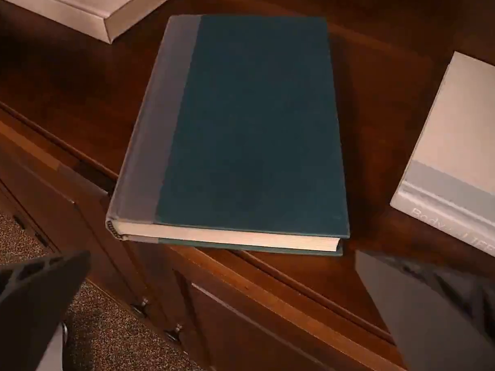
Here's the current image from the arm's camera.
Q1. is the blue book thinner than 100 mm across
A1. nope

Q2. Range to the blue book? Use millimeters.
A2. 291 mm

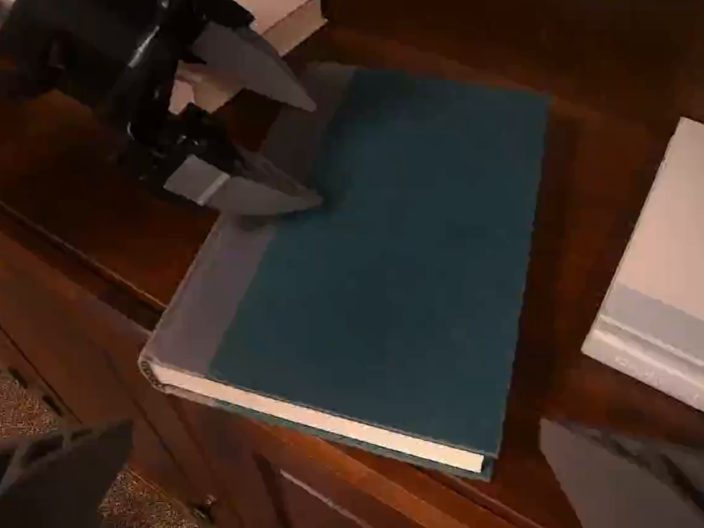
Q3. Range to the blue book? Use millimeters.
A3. 275 mm

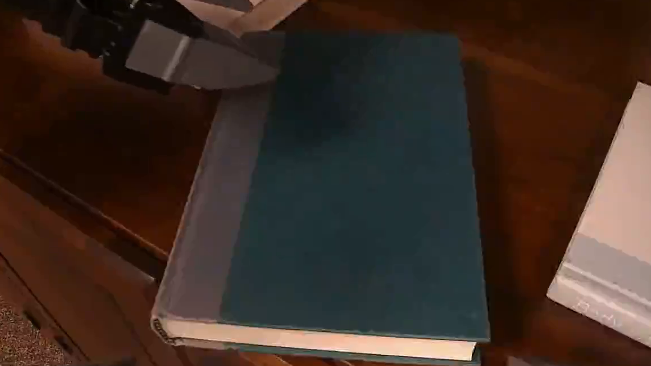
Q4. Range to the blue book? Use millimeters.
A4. 287 mm

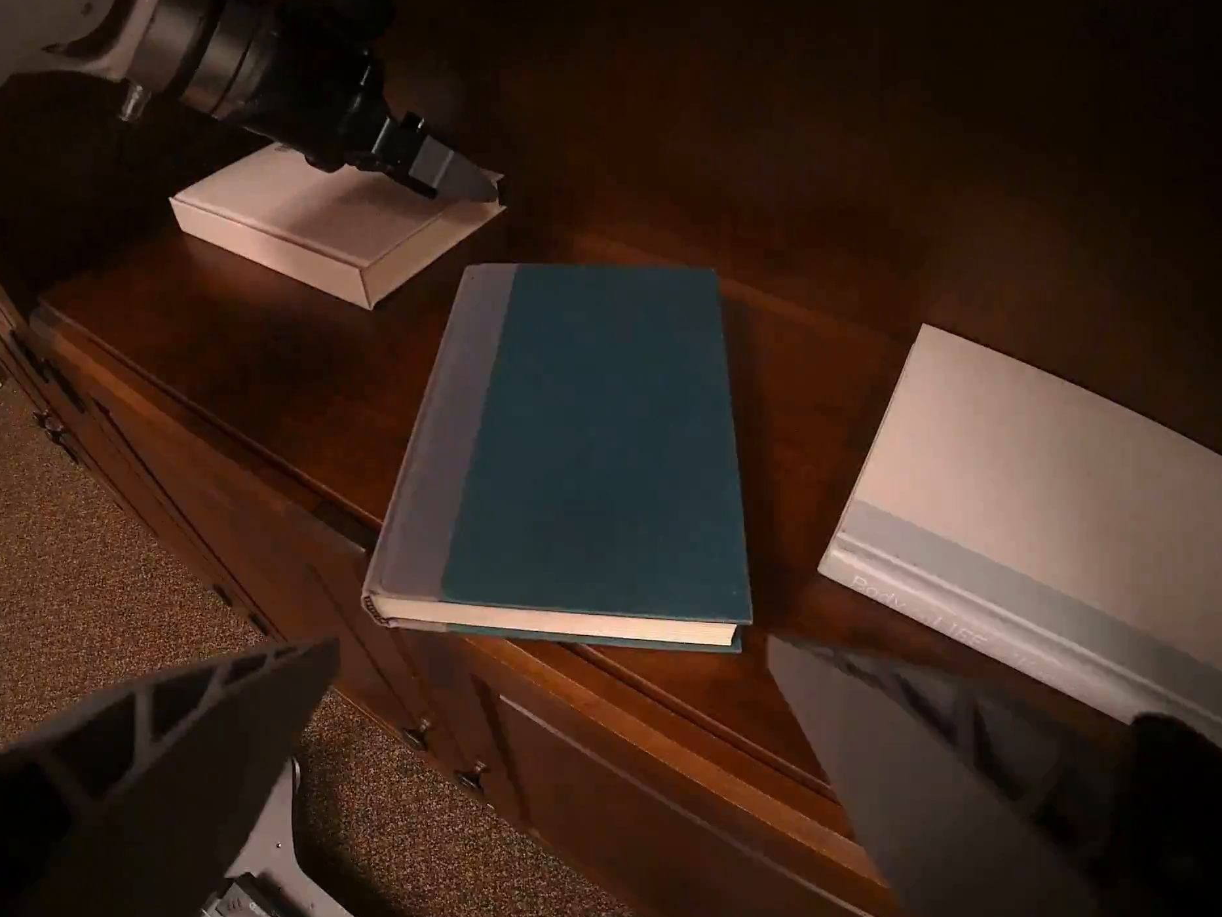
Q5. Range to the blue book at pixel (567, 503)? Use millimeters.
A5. 286 mm

